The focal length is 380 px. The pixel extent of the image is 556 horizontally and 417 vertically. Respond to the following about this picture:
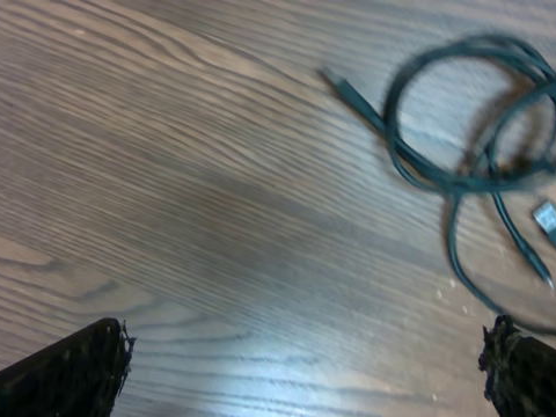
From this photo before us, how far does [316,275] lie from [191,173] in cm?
10.1

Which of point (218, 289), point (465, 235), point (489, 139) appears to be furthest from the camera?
point (218, 289)

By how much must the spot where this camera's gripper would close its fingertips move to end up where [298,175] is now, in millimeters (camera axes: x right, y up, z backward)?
(5, 54, -136)

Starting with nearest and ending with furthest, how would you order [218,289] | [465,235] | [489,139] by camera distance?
[489,139], [465,235], [218,289]

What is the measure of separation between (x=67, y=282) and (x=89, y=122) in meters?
0.104

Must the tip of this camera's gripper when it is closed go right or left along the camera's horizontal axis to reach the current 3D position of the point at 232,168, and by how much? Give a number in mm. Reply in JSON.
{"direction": "left", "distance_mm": 35}

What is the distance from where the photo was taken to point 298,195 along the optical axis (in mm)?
232

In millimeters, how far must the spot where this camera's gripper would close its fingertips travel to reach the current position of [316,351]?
164

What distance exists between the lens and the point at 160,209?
24.2 cm

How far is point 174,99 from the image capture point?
231 mm

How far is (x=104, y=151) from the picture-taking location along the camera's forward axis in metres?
0.241

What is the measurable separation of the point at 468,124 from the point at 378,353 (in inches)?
6.15

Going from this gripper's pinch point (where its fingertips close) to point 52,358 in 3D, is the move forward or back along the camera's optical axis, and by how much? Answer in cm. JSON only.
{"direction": "back", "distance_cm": 1.9}

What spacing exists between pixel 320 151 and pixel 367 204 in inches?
1.72

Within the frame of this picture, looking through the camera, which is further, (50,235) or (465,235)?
(50,235)

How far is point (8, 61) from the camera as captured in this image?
0.782 feet

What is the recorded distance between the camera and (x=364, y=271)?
0.772 ft

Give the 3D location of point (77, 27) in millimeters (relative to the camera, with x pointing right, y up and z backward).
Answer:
(-118, 107, -231)

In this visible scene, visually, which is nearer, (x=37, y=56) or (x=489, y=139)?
(x=489, y=139)

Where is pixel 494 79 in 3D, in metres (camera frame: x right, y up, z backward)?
(0.127, 0.076, -0.210)

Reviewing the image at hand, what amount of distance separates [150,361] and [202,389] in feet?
0.130

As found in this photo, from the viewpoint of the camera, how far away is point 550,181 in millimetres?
215

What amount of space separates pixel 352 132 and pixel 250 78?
6.9 cm

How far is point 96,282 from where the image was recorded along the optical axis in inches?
10.00

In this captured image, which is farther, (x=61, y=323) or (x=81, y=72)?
(x=61, y=323)

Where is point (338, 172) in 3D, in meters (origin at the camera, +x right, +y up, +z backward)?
(0.037, 0.022, -0.228)

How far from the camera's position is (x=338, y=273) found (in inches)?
9.34
